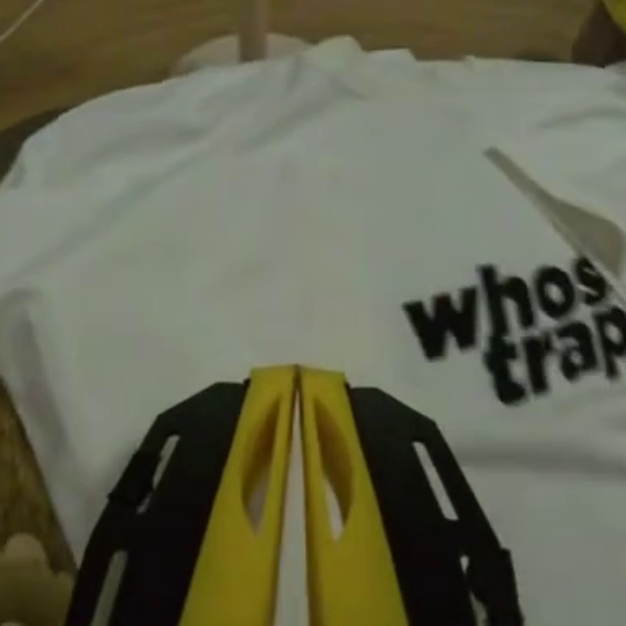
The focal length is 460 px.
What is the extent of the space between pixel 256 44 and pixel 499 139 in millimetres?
743

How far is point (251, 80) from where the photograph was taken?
0.282 meters

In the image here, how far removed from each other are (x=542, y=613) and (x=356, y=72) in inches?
13.45

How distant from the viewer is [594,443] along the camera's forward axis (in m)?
0.217

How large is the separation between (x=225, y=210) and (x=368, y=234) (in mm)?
79

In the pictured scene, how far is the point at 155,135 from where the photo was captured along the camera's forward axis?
261 mm

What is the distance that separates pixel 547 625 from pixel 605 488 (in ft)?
0.265

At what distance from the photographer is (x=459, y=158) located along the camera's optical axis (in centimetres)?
28.2

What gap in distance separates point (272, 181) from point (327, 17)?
119.2 centimetres

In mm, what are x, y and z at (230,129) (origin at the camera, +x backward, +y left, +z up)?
(-266, 48, 112)

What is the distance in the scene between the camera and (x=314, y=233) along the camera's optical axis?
0.248 m

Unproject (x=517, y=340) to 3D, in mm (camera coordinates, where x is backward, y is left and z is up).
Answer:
(-238, -113, -12)

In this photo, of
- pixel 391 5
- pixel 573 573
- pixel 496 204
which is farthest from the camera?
pixel 391 5

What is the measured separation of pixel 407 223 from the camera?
0.259m

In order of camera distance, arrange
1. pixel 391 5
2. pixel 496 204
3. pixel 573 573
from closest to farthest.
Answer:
pixel 573 573 < pixel 496 204 < pixel 391 5

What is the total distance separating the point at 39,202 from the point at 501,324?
268 mm

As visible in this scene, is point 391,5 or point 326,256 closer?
point 326,256

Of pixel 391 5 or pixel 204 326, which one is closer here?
pixel 204 326

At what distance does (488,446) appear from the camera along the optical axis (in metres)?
0.213

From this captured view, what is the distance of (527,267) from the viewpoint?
257 mm

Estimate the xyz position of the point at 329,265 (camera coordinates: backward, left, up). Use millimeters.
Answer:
(-242, -9, 25)

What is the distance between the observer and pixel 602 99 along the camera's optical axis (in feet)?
1.057
